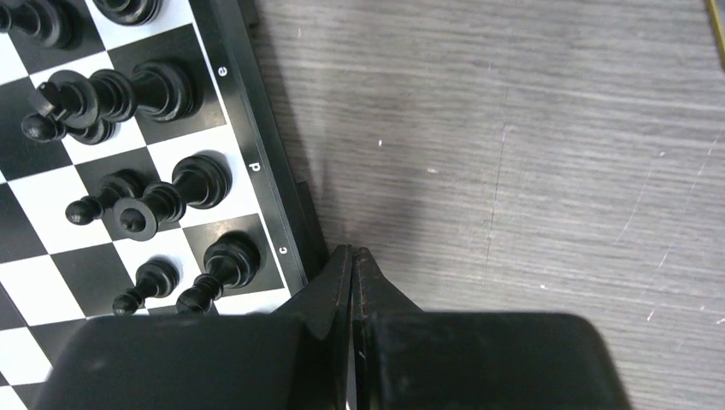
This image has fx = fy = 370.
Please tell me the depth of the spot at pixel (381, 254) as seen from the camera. 15.0 centimeters.
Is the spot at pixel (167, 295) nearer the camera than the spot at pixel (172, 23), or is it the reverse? The spot at pixel (172, 23).
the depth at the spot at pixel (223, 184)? 13.8 centimeters.
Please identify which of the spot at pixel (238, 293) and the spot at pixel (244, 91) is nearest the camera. The spot at pixel (244, 91).
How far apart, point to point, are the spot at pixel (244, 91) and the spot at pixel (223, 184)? 3.5 centimeters.
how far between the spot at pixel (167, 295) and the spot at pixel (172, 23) 10.6 centimeters.
